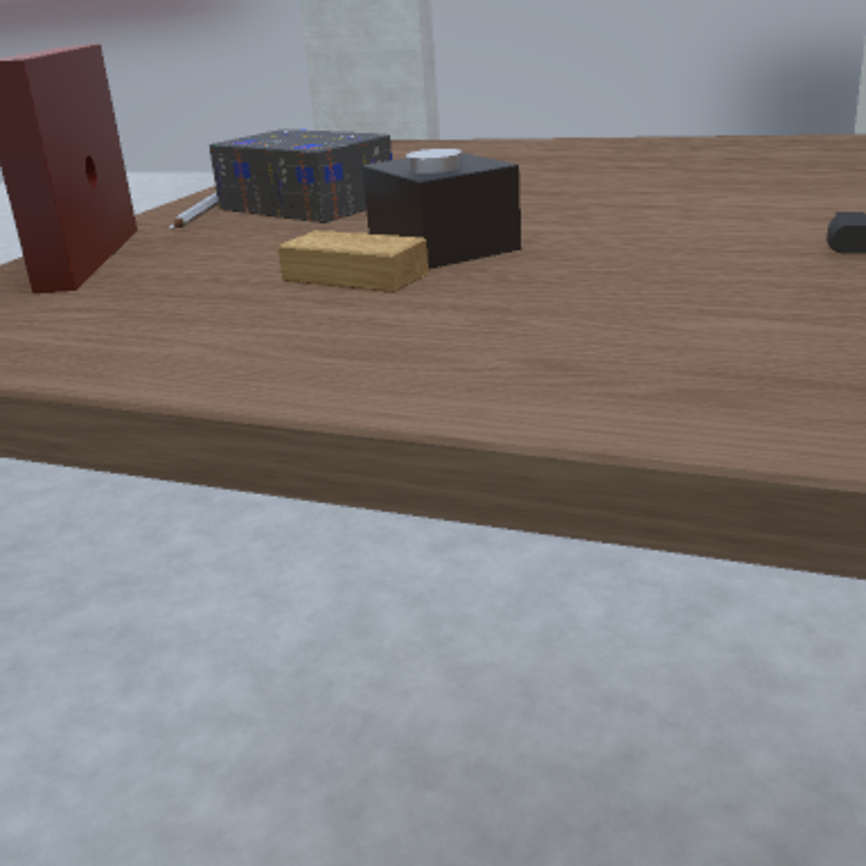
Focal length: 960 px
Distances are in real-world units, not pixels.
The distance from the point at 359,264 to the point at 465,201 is 7 centimetres.
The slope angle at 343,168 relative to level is 90°.
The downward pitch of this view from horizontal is 25°.
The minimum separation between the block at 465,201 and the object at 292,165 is 7 centimetres.
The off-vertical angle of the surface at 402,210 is 0°.
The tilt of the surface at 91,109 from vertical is 0°.
